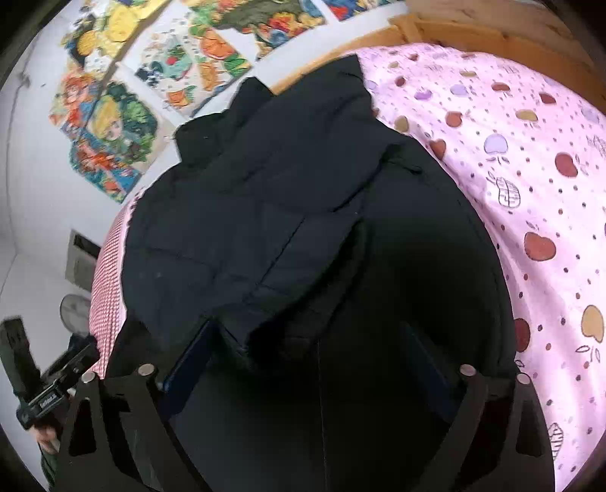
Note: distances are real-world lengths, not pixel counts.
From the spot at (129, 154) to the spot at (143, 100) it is 0.225 m.
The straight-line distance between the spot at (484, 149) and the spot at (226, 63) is 0.668 m.
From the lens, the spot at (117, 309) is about 0.333 m away.
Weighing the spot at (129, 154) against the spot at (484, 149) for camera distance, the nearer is the spot at (484, 149).
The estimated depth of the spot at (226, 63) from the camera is 0.452 m.
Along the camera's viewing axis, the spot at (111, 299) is 0.344 m out.
